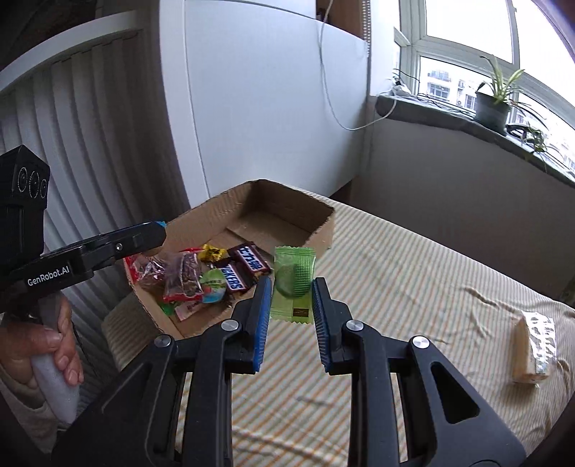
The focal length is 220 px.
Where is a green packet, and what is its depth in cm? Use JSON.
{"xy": [294, 263], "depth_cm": 12.1}
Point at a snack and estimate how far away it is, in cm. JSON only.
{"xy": [246, 253], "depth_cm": 29.0}
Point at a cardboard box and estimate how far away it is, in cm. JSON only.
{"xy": [270, 214], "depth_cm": 38.7}
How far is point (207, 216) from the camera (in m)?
0.329
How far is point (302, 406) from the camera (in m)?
0.155
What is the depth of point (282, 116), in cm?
40.0
